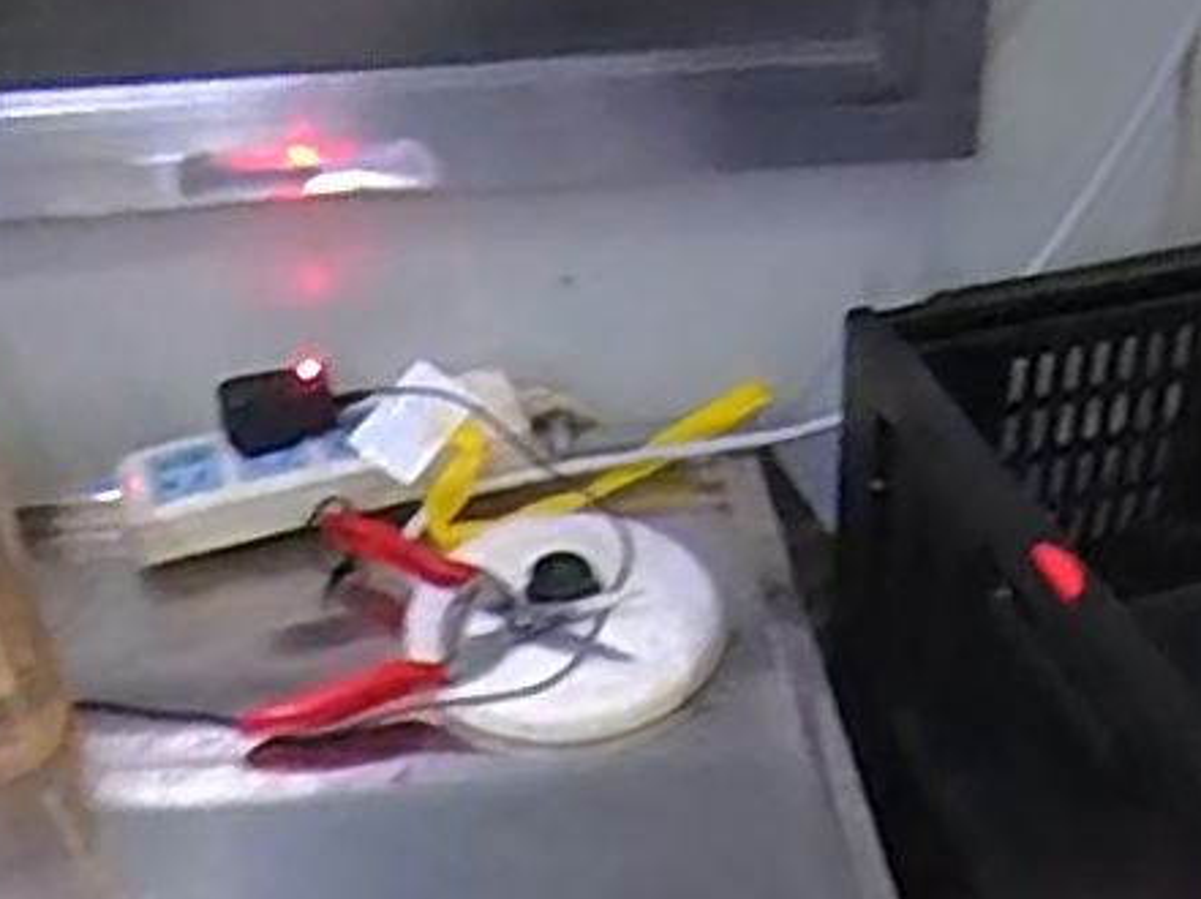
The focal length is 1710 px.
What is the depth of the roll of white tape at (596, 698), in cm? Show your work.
Edges: (402, 627), (728, 627)
True size ~ 15.1 cm
Apparent size = 728 - 402 = 326 px
Distance from the camera = focal length * true size / apparent size = 1710 * 15.1 / 326 = 79.2 cm
